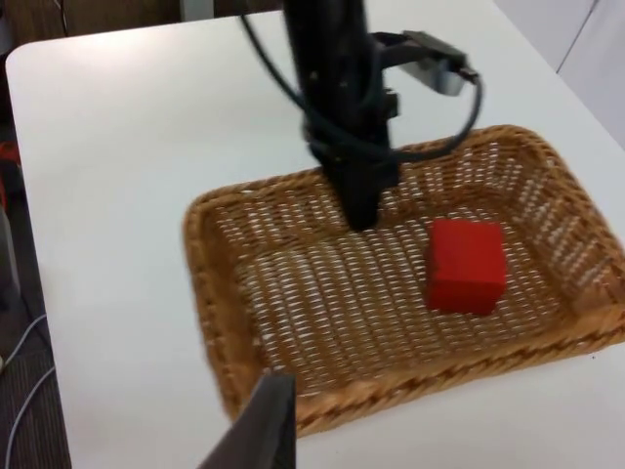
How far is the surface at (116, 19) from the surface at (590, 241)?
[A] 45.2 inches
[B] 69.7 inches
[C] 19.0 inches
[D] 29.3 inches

B

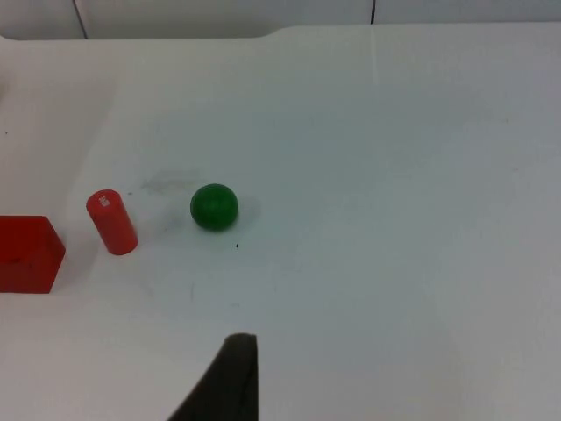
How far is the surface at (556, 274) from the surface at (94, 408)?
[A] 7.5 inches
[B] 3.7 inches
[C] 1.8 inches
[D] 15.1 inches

D

